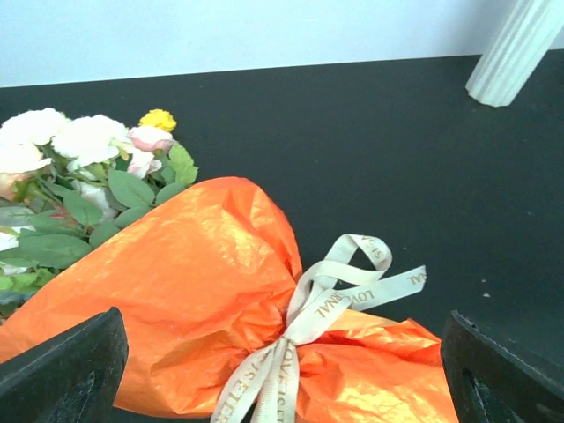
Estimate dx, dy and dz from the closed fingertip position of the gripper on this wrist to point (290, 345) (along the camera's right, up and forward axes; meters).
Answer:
(0.005, -0.070, 0.174)

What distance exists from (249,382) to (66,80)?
58.0 centimetres

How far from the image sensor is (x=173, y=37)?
1.820 ft

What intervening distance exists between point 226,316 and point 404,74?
0.566 m

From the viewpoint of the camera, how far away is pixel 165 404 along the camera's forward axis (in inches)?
9.63

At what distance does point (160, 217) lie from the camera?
0.289 m

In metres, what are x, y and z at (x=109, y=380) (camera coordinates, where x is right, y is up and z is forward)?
(-0.044, -0.042, 0.087)

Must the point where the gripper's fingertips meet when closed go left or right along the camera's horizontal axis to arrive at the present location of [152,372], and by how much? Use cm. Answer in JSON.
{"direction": "left", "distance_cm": 9.2}

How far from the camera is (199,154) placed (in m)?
0.484

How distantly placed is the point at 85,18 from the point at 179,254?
17.55 inches

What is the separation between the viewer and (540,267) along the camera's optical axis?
40.1cm

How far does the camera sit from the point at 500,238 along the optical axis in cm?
42.3

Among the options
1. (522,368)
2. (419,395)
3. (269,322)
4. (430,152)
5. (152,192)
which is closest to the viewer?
(522,368)

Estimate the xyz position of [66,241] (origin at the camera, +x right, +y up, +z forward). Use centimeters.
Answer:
(-17.7, -2.3, 27.9)

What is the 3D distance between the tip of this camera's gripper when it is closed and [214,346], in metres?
0.188

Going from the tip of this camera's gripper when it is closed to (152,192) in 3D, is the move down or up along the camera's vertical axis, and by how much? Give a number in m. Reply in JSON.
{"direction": "up", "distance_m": 0.055}

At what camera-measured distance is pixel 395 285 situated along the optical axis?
377mm

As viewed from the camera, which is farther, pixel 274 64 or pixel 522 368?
pixel 274 64

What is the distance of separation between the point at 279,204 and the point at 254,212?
4.40 inches

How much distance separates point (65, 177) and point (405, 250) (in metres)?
0.368

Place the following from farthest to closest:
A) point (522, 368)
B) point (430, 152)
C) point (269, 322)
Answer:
point (430, 152), point (269, 322), point (522, 368)

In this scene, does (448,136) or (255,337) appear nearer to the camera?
(255,337)

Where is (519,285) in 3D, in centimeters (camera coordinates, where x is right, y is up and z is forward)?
(26.7, -8.0, 38.6)

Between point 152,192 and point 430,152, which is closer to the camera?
point 152,192

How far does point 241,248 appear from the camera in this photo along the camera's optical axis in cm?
30.5

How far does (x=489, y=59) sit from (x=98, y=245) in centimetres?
62.1

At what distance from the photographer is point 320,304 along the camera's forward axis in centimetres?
30.0
